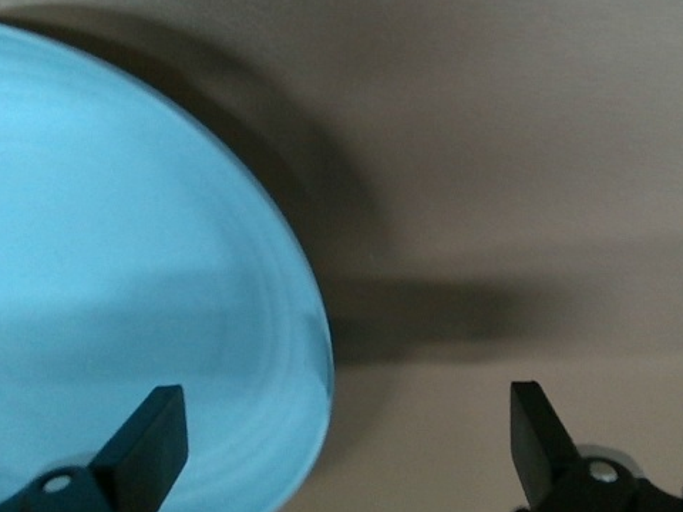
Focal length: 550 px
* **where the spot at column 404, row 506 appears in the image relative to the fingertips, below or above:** below
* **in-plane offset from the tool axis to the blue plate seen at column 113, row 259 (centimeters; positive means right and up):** -7.8, 3.5
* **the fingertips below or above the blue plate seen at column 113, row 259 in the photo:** below
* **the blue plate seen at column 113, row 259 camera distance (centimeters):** 17.9
